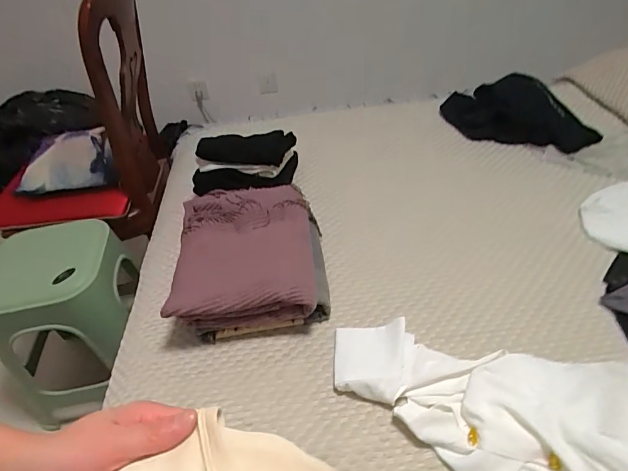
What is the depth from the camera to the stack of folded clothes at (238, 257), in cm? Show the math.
Opposite edges: (164, 302), (317, 302)
Actual size across the view ≈ 28.4 cm
Size in pixels = 317 - 164 = 153 px
Focal length ≈ 410 px
Depth = focal length * actual size / size in pixels = 410 * 28.4 / 153 = 76.1 cm
